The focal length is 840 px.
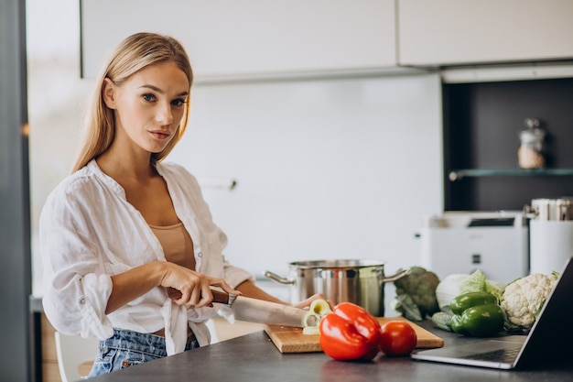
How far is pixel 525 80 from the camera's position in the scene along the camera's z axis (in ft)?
11.8

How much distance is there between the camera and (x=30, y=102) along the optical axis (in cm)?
380

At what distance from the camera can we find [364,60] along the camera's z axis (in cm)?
332

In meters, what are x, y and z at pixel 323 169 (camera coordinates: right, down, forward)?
(0.16, -0.10, 3.63)

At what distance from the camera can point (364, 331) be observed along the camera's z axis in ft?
4.62

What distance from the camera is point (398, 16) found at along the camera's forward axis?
328 cm

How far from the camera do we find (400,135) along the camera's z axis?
11.6 ft

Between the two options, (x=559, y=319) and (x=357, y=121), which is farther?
(x=357, y=121)

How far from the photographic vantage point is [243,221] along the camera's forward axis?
146 inches

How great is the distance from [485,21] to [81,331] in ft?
7.11

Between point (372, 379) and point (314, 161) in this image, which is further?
point (314, 161)

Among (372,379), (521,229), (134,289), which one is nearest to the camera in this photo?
(372,379)

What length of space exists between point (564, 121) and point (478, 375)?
8.29 ft

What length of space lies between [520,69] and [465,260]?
871 millimetres

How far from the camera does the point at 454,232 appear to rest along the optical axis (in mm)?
3082

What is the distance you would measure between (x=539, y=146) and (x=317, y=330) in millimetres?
2206

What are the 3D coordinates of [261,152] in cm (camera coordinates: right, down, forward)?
(-11, -17, 369)

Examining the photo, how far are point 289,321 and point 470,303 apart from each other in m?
0.36

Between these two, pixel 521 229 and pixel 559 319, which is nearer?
pixel 559 319

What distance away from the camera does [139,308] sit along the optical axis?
171 cm

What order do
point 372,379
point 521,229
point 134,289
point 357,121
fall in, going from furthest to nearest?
point 357,121, point 521,229, point 134,289, point 372,379

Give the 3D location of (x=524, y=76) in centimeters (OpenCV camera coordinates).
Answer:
(96, -46, 339)

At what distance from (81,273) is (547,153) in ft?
8.20
